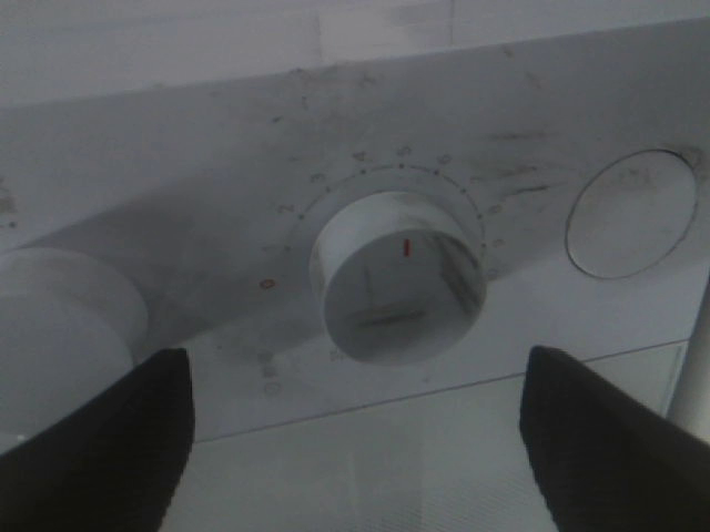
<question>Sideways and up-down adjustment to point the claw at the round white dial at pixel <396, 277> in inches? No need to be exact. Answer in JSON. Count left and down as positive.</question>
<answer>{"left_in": 0, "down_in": -1}</answer>
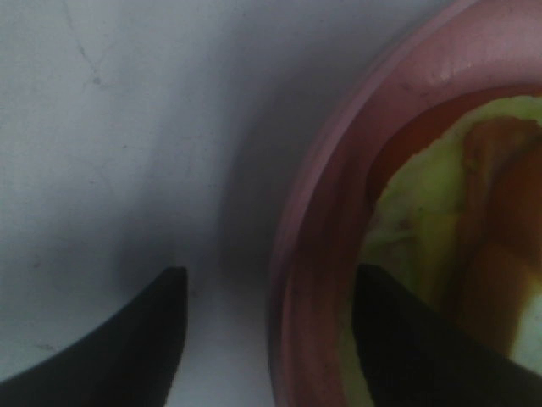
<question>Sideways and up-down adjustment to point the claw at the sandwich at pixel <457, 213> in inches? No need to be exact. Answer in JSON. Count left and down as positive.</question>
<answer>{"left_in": -2, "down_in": -1}</answer>
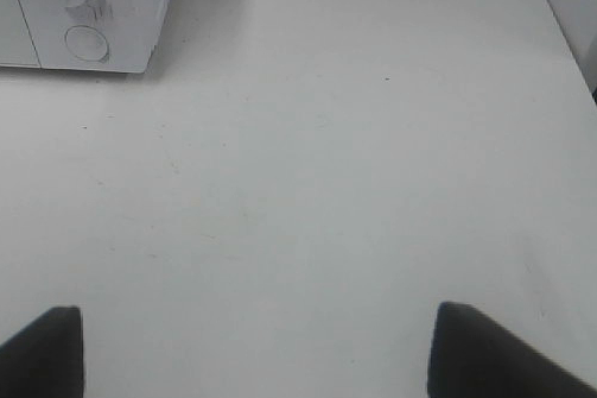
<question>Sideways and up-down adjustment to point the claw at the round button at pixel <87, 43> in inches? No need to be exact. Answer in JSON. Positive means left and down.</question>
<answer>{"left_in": 5, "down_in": 0}</answer>
